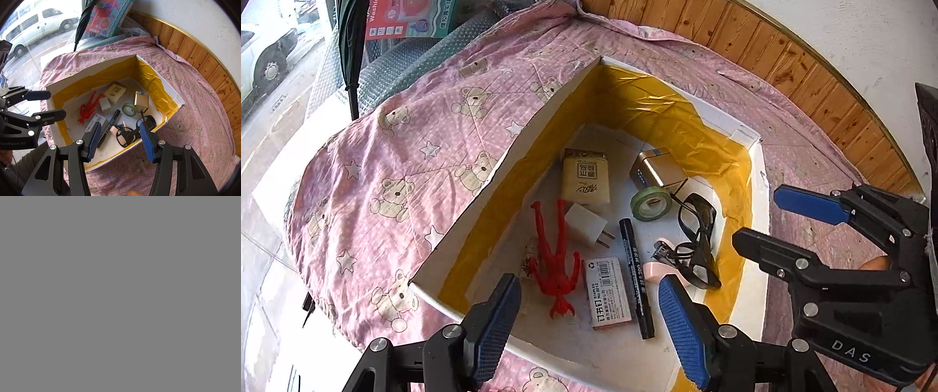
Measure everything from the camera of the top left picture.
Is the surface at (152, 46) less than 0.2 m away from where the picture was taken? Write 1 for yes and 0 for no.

0

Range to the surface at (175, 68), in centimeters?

approximately 44.8 cm

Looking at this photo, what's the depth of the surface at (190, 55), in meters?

approximately 0.414 m

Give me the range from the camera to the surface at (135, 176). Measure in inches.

approximately 7.8 in

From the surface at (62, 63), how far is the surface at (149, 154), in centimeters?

approximately 51.3 cm

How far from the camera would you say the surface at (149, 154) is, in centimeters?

approximately 7.2 cm

